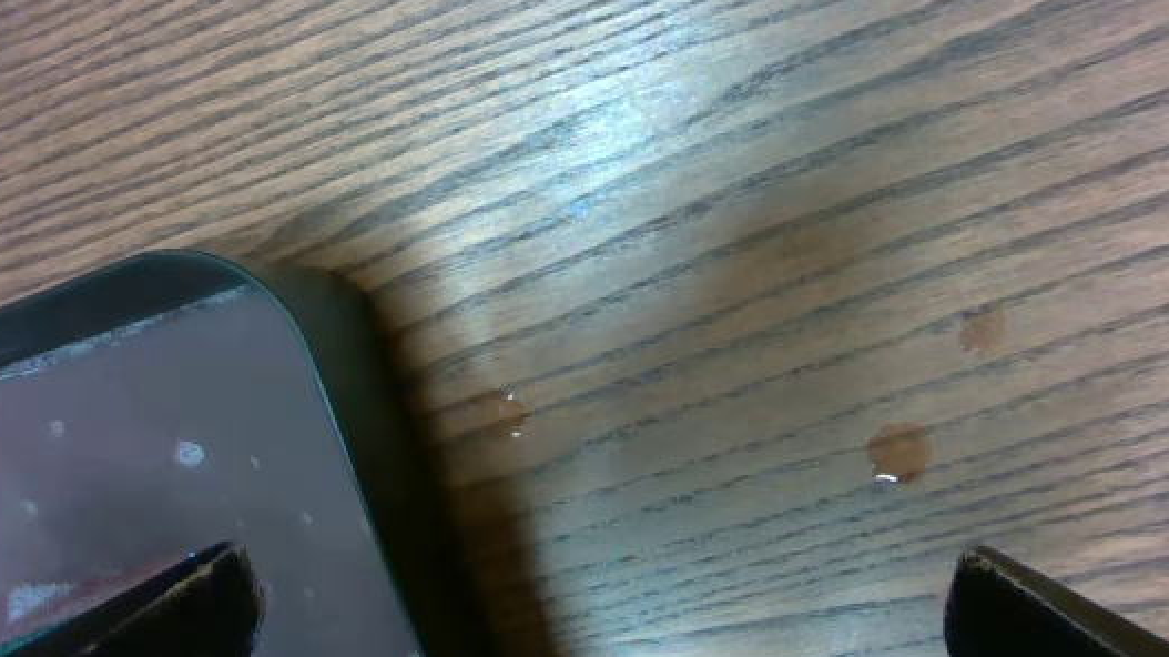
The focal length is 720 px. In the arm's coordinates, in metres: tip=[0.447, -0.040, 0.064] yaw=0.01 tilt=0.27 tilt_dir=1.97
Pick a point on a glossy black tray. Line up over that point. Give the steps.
Glossy black tray: at (96, 456)
Where the gripper would land: (632, 420)
Error right in the image ≈ -0.134 m
Error up in the image ≈ -0.016 m
Image right, in the arm's axes = (cos(yaw), sin(yaw)) = (cos(0.01), sin(0.01)) = (1.000, 0.010)
Image up, in the arm's axes = (-sin(yaw), cos(yaw)) = (-0.010, 1.000)
Move = error right × image right + error up × image up = -0.134 × (1.000, 0.010) + (-0.016) × (-0.010, 1.000) = (-0.134, -0.017) m
Target = tip + move = (0.447, -0.040) + (-0.134, -0.017) = (0.313, -0.057) m
Length of the move = √((-0.134)² + (-0.017)²) = 0.135 m
Lined up already (within 0.02 m)? 0.135 ≥ 0.02, so no
